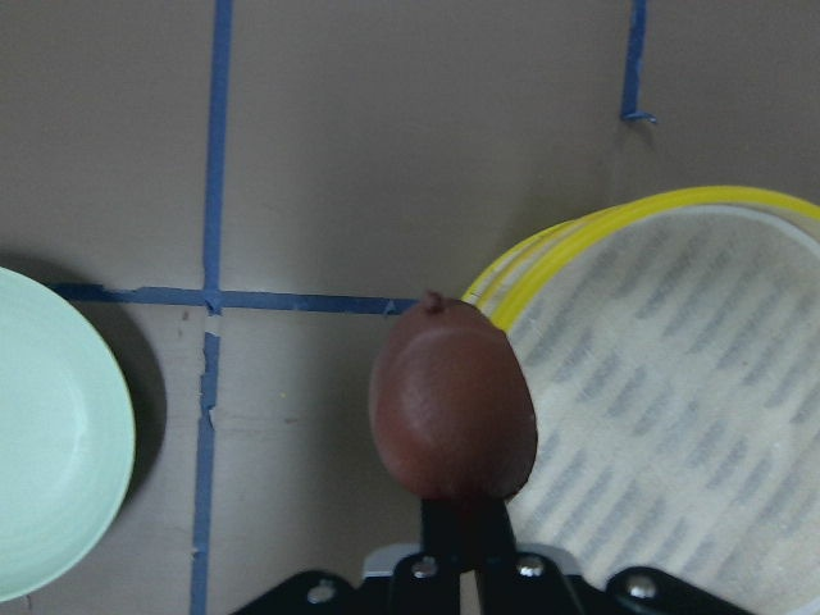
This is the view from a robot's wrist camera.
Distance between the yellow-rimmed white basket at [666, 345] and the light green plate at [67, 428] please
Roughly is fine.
Roughly 13 inches in a straight line.
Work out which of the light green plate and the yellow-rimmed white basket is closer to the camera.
the yellow-rimmed white basket
